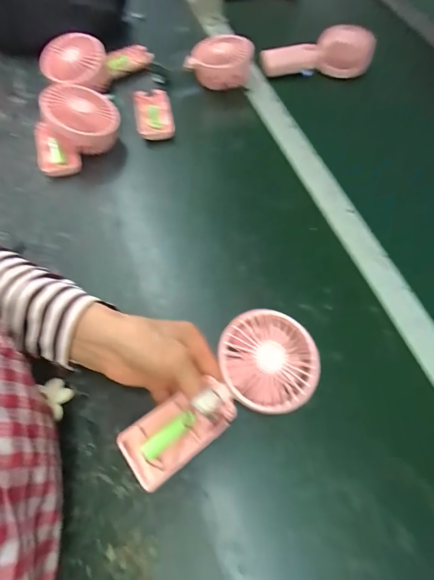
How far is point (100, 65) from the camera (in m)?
0.443
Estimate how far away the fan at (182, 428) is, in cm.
26.6
